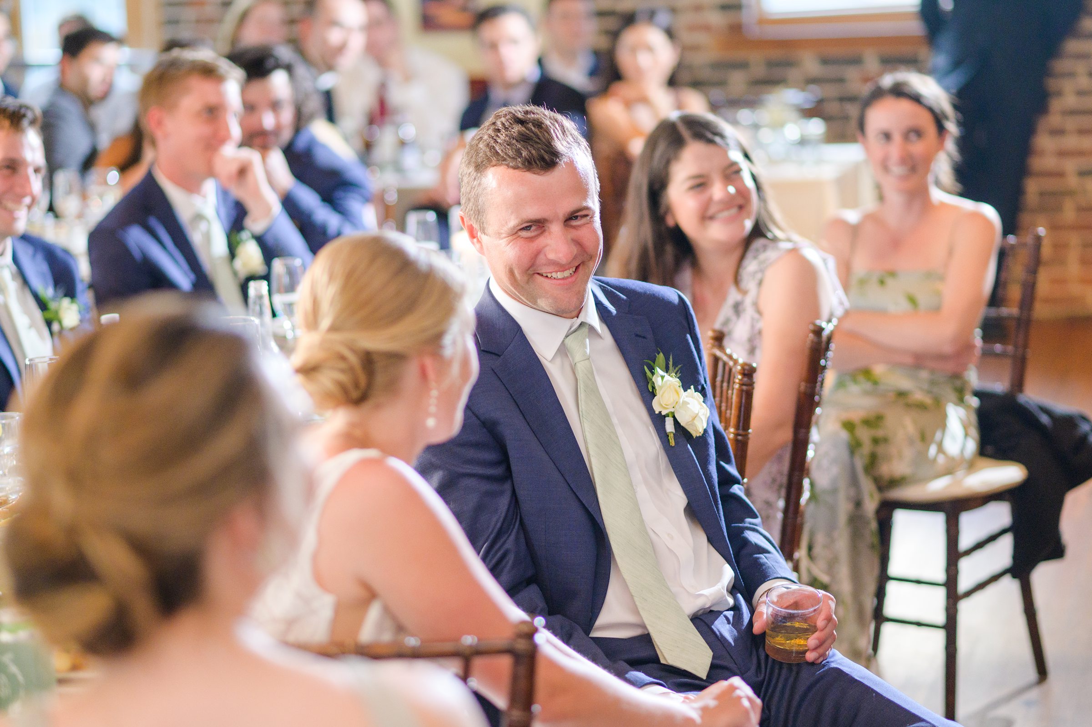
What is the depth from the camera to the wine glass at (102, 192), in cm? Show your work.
Edges: (96, 167), (96, 225)
Real size parallel to the image plane ≈ 26.4 cm
Apparent size = 225 − 167 = 58 px
Focal length ≈ 1090 px
Depth = focal length × real size / apparent size = 1090 × 26.4 / 58 = 496.1 cm
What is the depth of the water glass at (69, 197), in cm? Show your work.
Edges: (67, 168), (69, 220)
Real size parallel to the image plane ≈ 22.9 cm
Apparent size = √((69 − 67)² + (220 − 168)²) = 52 px
Depth = focal length × real size / apparent size = 1090 × 22.9 / 52 = 480.0 cm
